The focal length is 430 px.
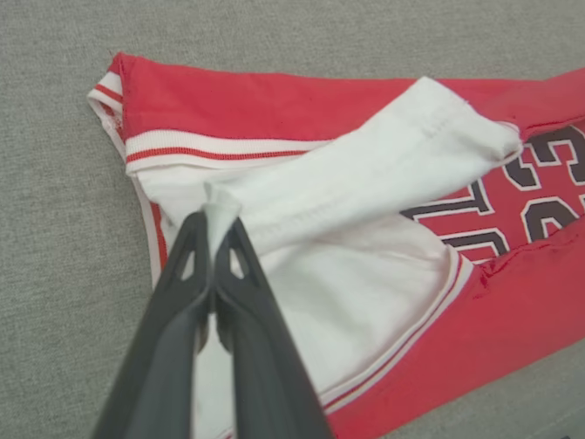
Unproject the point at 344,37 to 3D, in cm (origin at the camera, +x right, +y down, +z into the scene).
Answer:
(3.1, -10.9, 26.0)

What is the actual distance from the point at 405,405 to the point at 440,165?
115 mm

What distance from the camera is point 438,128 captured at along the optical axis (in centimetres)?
23.7

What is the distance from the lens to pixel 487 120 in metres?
0.252

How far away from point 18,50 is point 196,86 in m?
0.088

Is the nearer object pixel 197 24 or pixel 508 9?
pixel 197 24

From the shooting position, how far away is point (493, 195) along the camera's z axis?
265 mm

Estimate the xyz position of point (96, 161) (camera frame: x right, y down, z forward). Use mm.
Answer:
(-87, -26, 177)

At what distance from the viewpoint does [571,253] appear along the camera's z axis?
0.901 feet

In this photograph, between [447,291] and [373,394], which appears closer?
[373,394]

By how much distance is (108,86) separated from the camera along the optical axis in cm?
18.8

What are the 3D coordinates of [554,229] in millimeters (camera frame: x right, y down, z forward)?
(147, 5, 279)

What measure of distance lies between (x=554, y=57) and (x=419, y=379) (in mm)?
254

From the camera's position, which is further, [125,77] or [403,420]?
[403,420]

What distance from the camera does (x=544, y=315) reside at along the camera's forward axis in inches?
10.01

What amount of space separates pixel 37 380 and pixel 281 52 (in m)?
0.200

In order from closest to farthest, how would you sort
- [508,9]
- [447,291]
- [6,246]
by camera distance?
[6,246], [447,291], [508,9]

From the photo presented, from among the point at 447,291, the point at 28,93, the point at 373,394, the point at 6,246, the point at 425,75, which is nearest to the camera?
the point at 6,246

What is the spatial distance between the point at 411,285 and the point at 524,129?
12.1 cm

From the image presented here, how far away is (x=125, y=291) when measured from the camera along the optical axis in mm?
168

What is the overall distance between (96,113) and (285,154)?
0.302 feet

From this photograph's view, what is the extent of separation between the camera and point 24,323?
0.488ft

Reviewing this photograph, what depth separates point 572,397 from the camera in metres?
0.253
